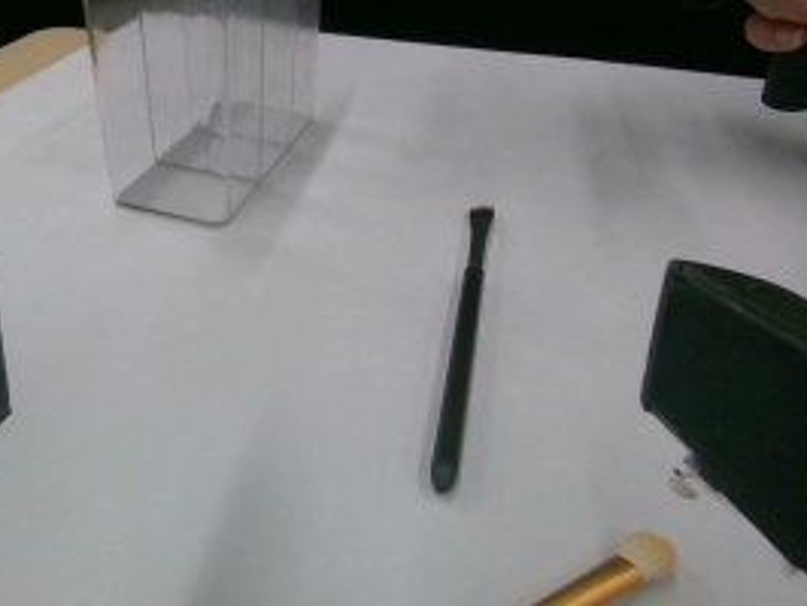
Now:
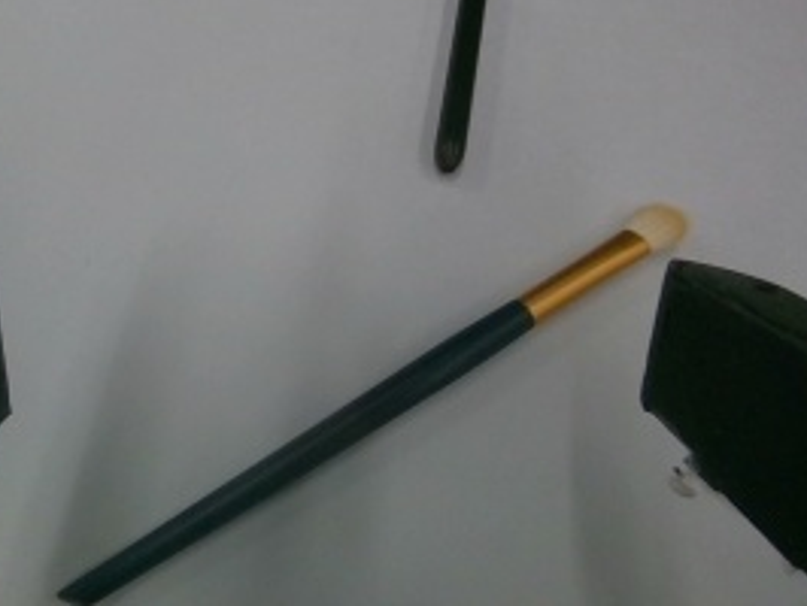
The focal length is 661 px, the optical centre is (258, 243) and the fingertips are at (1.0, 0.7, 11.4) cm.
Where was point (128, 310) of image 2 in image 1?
out of view
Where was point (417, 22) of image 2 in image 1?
[416, 365]
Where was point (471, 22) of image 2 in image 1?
[461, 365]
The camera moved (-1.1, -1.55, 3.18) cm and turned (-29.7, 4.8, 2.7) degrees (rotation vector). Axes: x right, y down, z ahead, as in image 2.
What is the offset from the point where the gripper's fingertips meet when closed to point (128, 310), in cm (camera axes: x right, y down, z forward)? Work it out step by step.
Match in image 1: out of view, so can't triangulate
Estimated depth ≈ 14.6 cm
Right of the camera = (x − centre x) × depth / focal length = (128 − 258) × 14.6 / 661 = -2.9 cm
Down from the camera = (y − centre y) × depth / focal length = (310 − 243) × 14.6 / 661 = 1.5 cm
From the fingertips = (right, down, depth) − fingertips = (-2.9, 1.5, 14.6) − (1.0, 0.7, 11.4) = (-3.9, 0.8, 3.2) cm
Would the fingertips close on that exact spot? no
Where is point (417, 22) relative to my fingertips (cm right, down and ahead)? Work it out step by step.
Match in image 1: (416, 365)
Lens distortion: small
Corrected for the turn = (416, 365) rotated by (29.7, -4.8, -2.7) degrees = (360, 6)
Disparity in x = 360 − 417 = -57 px
Pixels from centre = 360 − 258 = 102 px
Depth = (focal length × move right − pixels from centre × move ahead) / disparity = (661 × (-1.1) − 102 × 3.18) / (-57) = (-727.1 − 324.36) / (-57) = -1051.46 / (-57) = 18.4 cm
Right of the camera = (x − centre x) × depth / focal length = (417 − 258) × 18.4 / 661 = 4.4 cm
Down from the camera = (y − centre y) × depth / focal length = (22 − 243) × 18.4 / 661 = -6.2 cm
From the fingertips = (right, down, depth) − fingertips = (4.4, -6.2, 18.4) − (1.0, 0.7, 11.4) = (3.4, -6.9, 7.0) cm
Would the fingertips close on that exact spot? no
